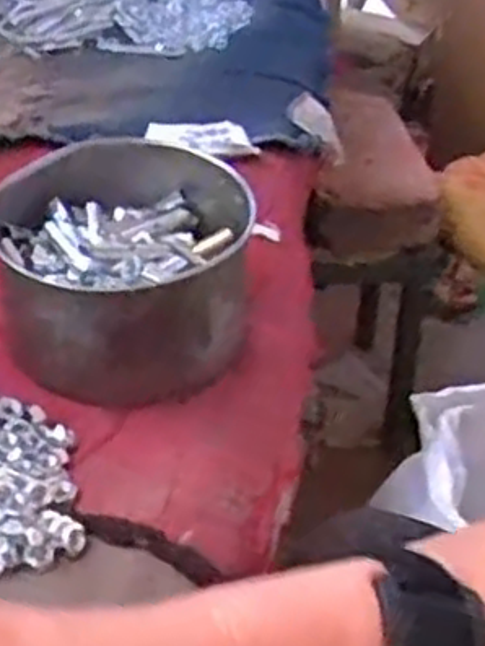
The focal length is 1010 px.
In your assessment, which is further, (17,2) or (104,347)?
(17,2)

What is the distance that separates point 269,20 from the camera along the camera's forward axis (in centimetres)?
90.9

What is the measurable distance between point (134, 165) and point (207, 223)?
5.5 cm

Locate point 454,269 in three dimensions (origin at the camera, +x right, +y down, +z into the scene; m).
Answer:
(0.196, -0.051, 0.974)

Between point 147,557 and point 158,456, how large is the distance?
0.198 feet

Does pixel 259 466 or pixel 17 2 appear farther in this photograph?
pixel 17 2

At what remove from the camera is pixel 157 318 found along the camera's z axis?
19.20 inches

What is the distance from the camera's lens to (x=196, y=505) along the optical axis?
0.466 metres

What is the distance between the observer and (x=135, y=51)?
884 mm

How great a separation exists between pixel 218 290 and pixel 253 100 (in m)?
0.291

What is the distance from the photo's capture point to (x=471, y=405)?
25.07 inches

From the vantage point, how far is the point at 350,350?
1.246 metres

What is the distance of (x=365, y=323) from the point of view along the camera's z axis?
1.233 metres

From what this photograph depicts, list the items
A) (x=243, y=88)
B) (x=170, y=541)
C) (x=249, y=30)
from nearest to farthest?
(x=170, y=541) < (x=243, y=88) < (x=249, y=30)

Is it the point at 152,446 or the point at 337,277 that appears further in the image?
the point at 337,277

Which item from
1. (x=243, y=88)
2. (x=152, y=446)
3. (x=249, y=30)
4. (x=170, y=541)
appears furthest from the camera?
(x=249, y=30)

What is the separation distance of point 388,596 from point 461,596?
2.6 cm

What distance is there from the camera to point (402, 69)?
59.24 inches

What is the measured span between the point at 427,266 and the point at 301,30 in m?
0.249

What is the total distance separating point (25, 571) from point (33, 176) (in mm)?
230

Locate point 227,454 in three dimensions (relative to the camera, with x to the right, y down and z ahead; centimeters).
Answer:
(-0.8, 6.4, 50.1)

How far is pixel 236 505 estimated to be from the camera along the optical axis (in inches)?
18.75

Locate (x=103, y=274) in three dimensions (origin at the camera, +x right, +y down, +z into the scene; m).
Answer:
(-0.074, -0.026, 0.530)
